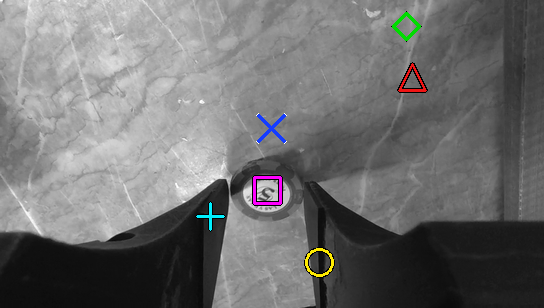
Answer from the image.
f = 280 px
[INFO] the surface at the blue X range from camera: 142 mm
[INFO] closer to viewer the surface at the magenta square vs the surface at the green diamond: the surface at the green diamond
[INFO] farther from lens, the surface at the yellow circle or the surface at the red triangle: the surface at the red triangle
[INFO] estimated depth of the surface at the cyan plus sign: 109 mm
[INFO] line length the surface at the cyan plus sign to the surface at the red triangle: 108 mm
